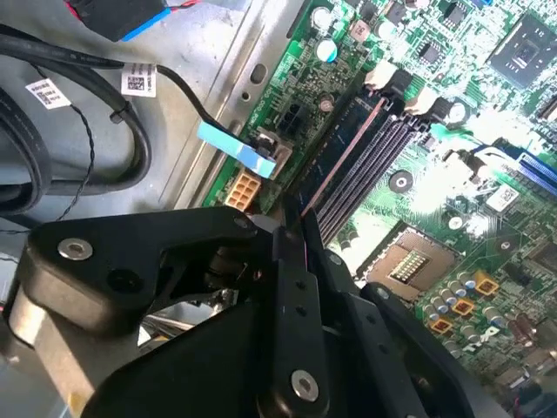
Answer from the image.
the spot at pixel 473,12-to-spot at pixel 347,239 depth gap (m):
0.054
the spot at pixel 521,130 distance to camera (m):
0.159
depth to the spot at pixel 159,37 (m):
0.149
